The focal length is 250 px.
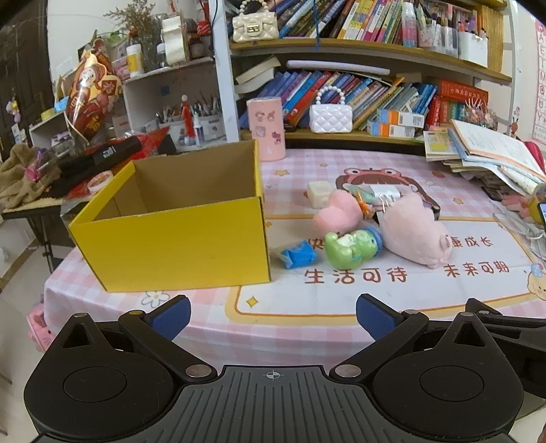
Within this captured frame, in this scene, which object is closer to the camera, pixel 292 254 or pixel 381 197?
pixel 292 254

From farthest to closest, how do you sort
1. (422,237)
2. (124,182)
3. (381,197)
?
(381,197)
(124,182)
(422,237)

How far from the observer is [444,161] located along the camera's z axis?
1.718 ft

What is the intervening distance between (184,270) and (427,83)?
3.061 feet

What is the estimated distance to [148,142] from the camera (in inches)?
28.01

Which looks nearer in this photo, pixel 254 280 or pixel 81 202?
pixel 254 280

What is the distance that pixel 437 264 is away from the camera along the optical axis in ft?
1.005

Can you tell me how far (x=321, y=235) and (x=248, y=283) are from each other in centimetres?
12.4

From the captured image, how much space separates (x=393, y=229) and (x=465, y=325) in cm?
24.9

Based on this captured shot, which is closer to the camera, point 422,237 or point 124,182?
point 422,237

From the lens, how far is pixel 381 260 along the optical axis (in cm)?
32.5

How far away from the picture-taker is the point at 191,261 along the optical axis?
0.280m

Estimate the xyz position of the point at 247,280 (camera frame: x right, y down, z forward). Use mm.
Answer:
(-33, 56, 303)

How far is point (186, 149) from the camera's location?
826 mm

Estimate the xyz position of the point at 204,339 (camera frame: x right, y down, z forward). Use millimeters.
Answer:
(-80, 122, 268)

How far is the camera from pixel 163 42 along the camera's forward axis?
50.2 centimetres

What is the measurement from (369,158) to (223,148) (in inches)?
16.09

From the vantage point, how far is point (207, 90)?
897 mm

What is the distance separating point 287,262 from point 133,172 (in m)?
0.324

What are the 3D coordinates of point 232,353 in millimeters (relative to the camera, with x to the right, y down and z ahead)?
(-50, 138, 271)

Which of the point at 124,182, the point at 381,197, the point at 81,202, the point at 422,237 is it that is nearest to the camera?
the point at 422,237

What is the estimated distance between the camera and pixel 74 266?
1.157 feet

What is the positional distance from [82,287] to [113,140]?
2.293 ft
